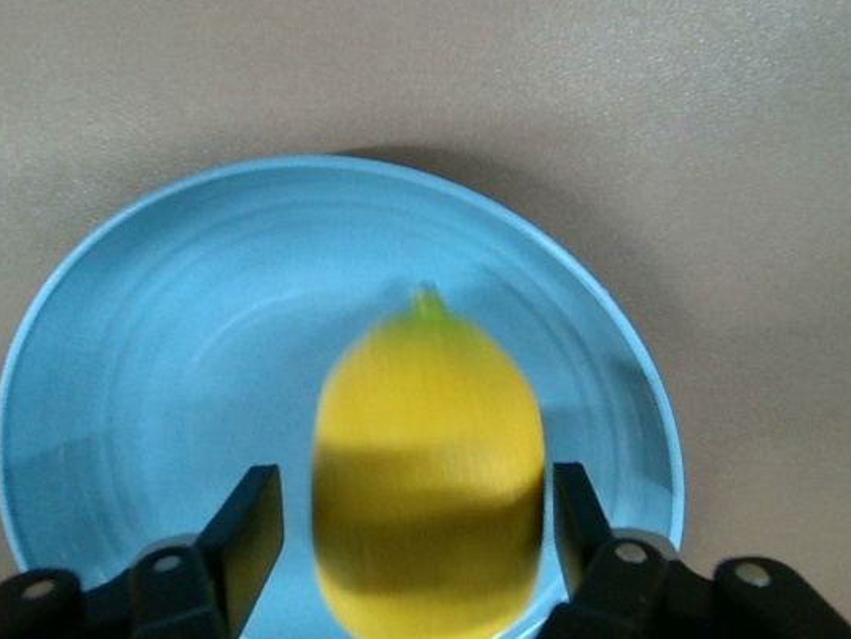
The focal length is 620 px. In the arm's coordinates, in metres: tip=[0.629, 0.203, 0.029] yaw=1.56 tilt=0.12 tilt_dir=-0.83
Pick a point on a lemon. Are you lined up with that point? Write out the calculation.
Lemon: pixel (426, 474)
Where the gripper would land: (417, 483)
Gap right in the image ~ 0.006 m
Gap up in the image ~ 0.017 m
Image right, in the arm's axes = (cos(yaw), sin(yaw)) = (cos(1.56), sin(1.56)) = (0.011, 1.000)
Image up, in the arm's axes = (-sin(yaw), cos(yaw)) = (-1.000, 0.011)
Move = gap right * image right + gap up * image up = 0.006 * (0.011, 1.000) + 0.017 * (-1.000, 0.011) = (-0.017, 0.006) m
Target = tip + move = (0.629, 0.203) + (-0.017, 0.006) = (0.612, 0.209) m
Distance to move = sqrt((-0.017)**2 + 0.006**2) = 0.018 m
Lined up (within 0.02 m)? 0.018 < 0.02, so yes
